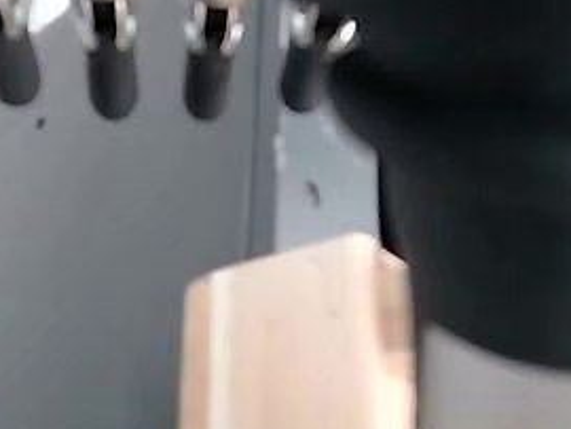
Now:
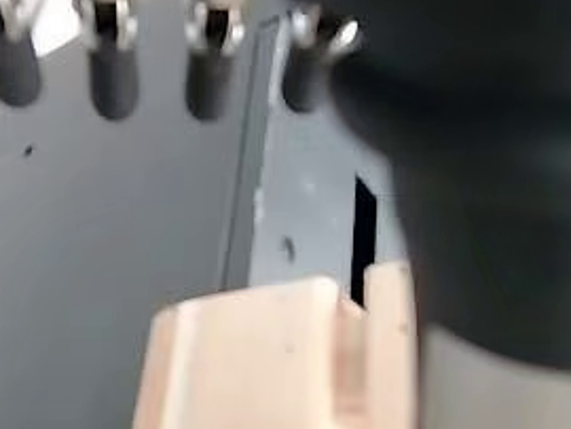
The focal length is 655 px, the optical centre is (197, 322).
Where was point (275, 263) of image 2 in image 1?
[301, 208]
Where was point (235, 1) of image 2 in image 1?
on the gripper
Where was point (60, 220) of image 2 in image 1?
[78, 188]
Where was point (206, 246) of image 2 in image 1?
[229, 197]
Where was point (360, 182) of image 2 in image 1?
hidden
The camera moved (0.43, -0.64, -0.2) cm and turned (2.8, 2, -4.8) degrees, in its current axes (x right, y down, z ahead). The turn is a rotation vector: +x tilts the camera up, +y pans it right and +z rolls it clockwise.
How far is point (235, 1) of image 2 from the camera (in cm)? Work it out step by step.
Match in image 1: it moves with the camera, so can't triangulate
Depth ≈ 13.3 cm
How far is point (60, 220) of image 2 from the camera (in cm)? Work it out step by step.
Match in image 1: (78, 188)
Lens distortion: small
Without the rotation = (78, 188) rotated by (-2.8, -2, 4.8) degrees = (66, 210)
Parallax in y = 210 - 220 = -10 px
Pixels from centre = 210 - 322 = -112 px
Depth = (focal length * move down - pixels from centre * move ahead) / parallax = (655 * (-0.64) - (-112) * (-0.2)) / (-10) = (-419.2 - 22.4) / (-10) = -441.6 / (-10) = 44.2 cm
